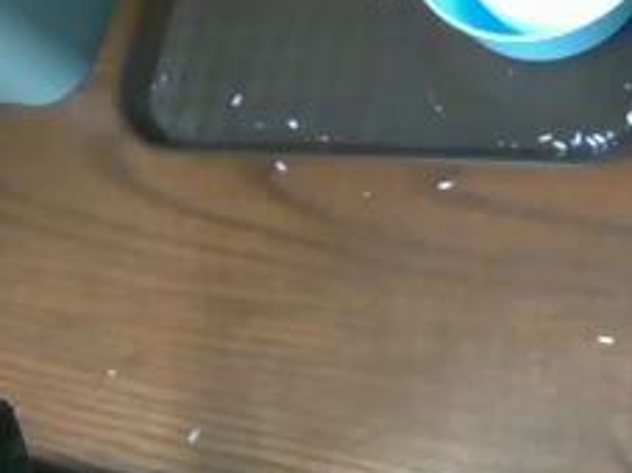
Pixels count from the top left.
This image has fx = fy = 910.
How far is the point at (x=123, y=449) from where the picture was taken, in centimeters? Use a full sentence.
From the viewpoint of this photo, the point at (x=123, y=449) is 45.5 centimeters away.
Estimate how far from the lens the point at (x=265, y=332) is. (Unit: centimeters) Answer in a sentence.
The camera's distance to the point at (x=265, y=332) comes out to 43.9 centimeters.
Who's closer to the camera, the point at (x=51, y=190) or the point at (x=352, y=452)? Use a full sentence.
Comparing the point at (x=51, y=190) and the point at (x=352, y=452), the smaller distance from the camera belongs to the point at (x=352, y=452).
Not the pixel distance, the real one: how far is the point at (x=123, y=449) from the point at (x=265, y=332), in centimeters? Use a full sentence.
The direct distance between the point at (x=123, y=449) and the point at (x=265, y=332) works out to 8.7 centimeters.
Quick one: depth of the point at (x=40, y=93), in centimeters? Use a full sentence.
The distance from the camera to the point at (x=40, y=93) is 53.1 centimeters.
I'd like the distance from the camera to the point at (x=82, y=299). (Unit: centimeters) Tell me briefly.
The depth of the point at (x=82, y=299) is 49.1 centimeters.
